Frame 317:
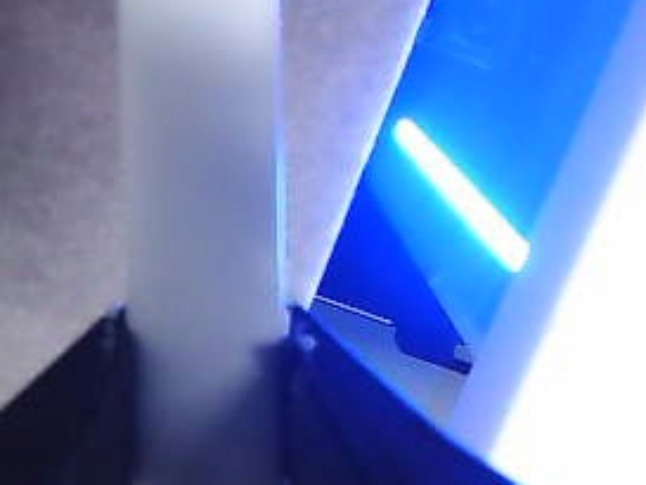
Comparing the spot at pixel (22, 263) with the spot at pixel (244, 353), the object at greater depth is the spot at pixel (22, 263).
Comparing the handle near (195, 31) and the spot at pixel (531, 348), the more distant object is the spot at pixel (531, 348).
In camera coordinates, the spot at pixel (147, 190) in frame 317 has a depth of 112 millimetres.
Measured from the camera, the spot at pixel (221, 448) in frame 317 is 118 millimetres away.
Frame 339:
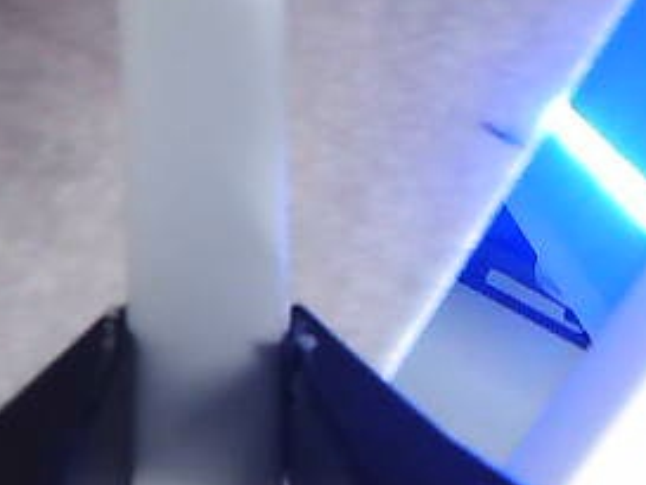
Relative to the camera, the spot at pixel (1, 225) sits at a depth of 201 millimetres.
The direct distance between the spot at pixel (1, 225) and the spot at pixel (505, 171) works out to 98 millimetres.
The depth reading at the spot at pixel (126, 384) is 118 millimetres.
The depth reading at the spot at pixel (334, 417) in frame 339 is 103 millimetres.
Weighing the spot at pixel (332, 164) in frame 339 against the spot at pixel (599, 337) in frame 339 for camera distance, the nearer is the spot at pixel (332, 164) in frame 339.
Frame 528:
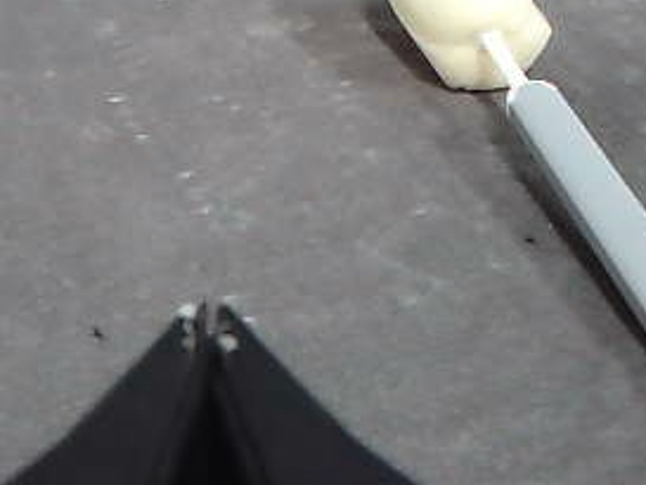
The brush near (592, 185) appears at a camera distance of 353 millimetres.
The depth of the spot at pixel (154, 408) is 103 millimetres.
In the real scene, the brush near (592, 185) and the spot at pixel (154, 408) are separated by 272 millimetres, point to point.
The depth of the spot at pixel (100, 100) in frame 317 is 200 millimetres.
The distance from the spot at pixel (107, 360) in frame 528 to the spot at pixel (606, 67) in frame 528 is 272 millimetres.
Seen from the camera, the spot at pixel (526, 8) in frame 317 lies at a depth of 850 millimetres.
